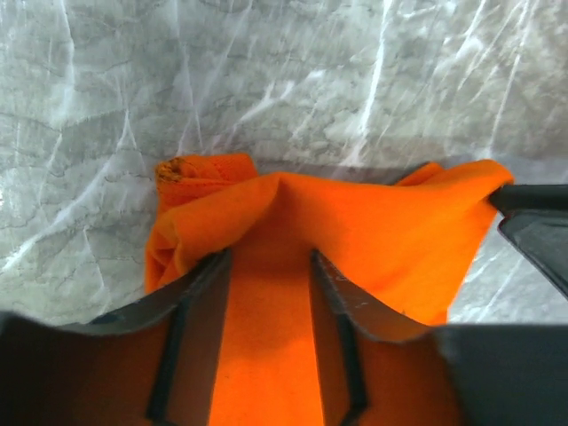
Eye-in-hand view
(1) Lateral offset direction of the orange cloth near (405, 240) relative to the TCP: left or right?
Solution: Hmm, right.
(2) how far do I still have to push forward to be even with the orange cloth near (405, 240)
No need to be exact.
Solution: 2 cm from the fingertips.
